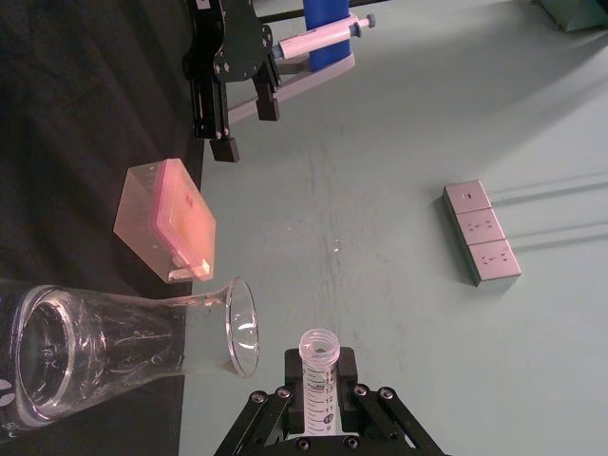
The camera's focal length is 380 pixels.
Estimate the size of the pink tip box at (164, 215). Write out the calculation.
True span ≈ 12.9 cm
Endpoints: (164, 161), (164, 280)
Apparent span = 280 − 161 = 119 px
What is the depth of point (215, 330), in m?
0.148
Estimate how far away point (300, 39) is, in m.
0.513
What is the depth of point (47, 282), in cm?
25.3
